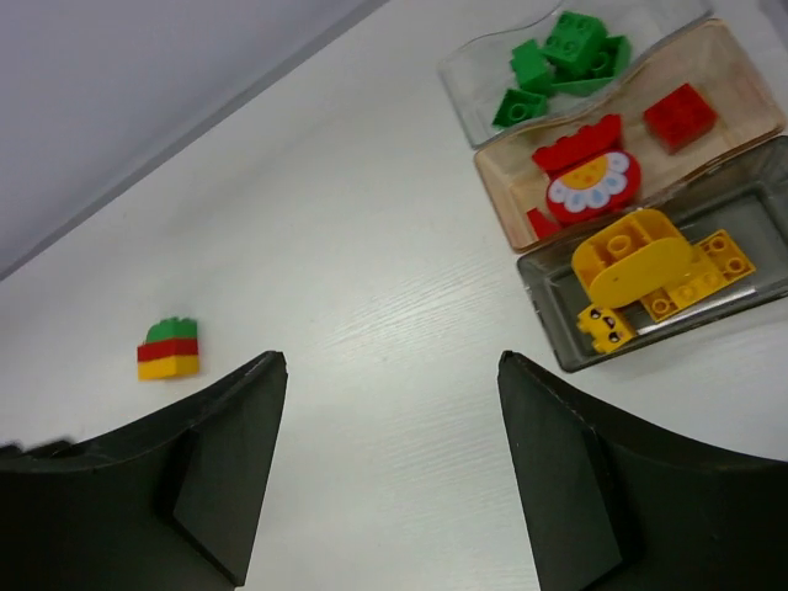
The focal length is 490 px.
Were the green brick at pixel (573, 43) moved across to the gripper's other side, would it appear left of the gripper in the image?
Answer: Yes.
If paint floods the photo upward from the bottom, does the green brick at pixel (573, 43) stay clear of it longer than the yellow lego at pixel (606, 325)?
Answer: Yes.
